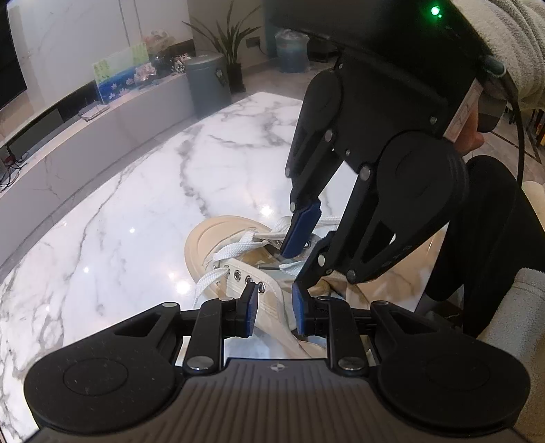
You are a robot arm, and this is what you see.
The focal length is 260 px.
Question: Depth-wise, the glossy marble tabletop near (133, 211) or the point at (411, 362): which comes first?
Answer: the point at (411, 362)

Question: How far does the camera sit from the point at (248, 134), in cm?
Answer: 51.9 centimeters

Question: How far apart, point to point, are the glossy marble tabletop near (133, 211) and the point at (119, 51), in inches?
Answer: 57.2 inches

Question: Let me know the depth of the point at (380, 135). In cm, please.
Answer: 11.2 centimeters

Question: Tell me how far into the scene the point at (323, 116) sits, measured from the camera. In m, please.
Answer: 0.149 meters

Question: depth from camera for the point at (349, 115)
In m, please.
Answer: 0.132 meters

